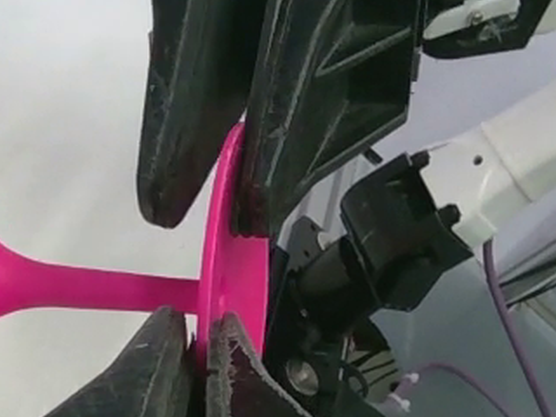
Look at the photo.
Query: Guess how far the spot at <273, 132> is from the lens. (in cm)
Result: roughly 15.2 centimetres
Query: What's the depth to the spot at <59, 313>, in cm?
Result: roughly 43.6 centimetres
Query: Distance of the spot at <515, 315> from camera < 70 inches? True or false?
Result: true
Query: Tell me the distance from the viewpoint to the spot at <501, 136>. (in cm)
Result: roughly 49.4 centimetres
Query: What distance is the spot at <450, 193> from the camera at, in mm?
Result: roughly 498 millimetres
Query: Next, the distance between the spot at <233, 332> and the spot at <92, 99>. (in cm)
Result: roughly 48.8 centimetres
